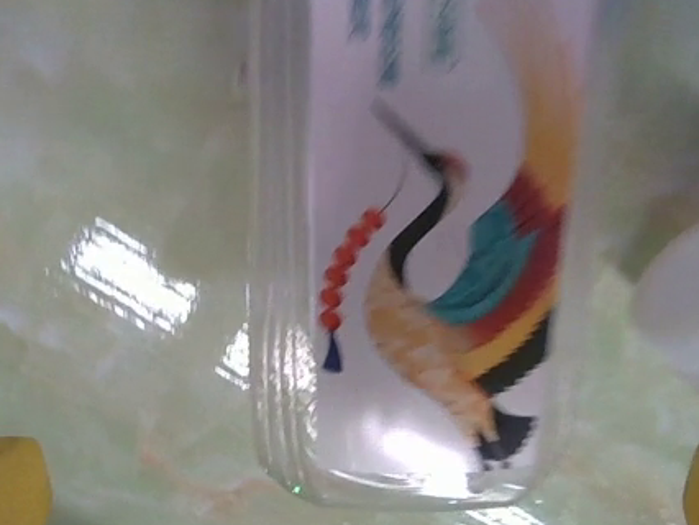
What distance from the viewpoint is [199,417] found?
0.174 meters

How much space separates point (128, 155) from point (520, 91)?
9.9cm

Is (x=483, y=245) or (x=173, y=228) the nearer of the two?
(x=483, y=245)

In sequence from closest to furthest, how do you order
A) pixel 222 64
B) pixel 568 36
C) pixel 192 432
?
pixel 568 36 → pixel 222 64 → pixel 192 432

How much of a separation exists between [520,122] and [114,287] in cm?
11.3

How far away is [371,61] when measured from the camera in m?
0.090

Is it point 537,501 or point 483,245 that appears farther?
point 537,501

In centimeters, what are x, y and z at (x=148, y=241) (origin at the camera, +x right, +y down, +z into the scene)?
(-5.0, -0.5, 16.0)

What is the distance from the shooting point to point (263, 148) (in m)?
0.152

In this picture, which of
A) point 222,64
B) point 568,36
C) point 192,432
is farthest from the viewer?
point 192,432

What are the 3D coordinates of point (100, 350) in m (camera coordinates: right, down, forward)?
(-0.064, 0.022, 0.167)

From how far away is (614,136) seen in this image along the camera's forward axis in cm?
15.8

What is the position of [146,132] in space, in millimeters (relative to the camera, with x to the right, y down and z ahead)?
(-48, -31, 152)

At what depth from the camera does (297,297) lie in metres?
0.100

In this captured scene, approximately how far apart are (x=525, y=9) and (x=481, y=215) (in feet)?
0.099

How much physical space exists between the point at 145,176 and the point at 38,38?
0.127ft

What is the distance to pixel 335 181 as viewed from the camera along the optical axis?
3.70 inches

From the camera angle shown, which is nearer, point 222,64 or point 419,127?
point 419,127

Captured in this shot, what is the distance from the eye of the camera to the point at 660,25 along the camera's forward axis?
0.493ft

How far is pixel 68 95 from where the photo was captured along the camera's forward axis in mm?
149

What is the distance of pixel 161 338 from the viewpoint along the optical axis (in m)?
0.167

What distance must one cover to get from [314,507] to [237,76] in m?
0.119

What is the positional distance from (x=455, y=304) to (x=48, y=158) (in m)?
0.108
